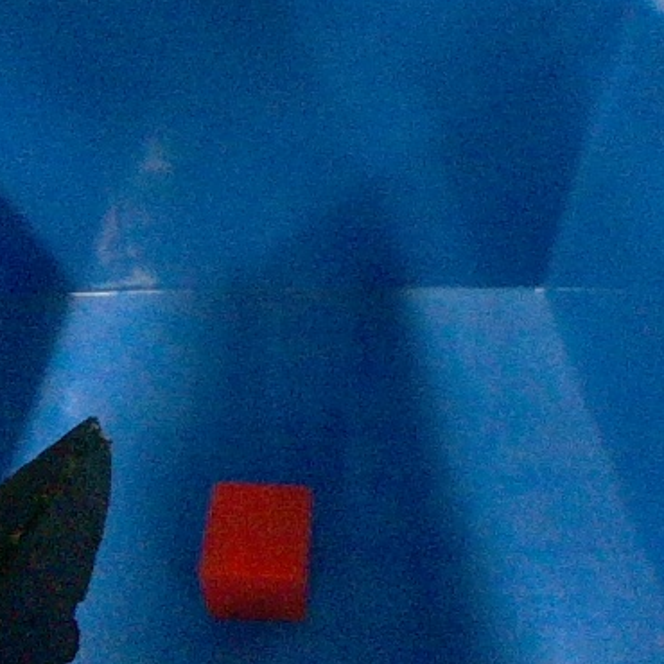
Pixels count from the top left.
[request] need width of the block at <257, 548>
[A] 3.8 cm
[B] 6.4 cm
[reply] A
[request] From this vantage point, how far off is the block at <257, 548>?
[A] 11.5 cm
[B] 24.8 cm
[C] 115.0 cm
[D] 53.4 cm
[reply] B
